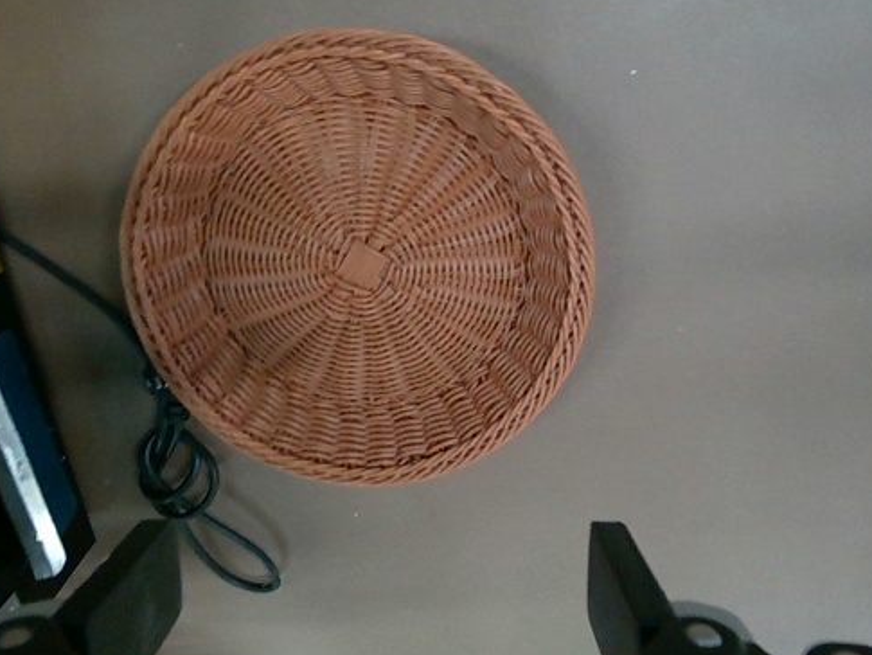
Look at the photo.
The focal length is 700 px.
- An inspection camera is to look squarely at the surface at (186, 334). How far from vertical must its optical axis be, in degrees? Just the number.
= 62
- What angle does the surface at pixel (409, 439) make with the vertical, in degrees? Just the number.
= 37
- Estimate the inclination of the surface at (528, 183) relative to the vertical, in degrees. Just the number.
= 30
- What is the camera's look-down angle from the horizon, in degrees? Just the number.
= 68
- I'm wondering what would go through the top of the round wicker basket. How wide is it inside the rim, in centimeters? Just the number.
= 27.2
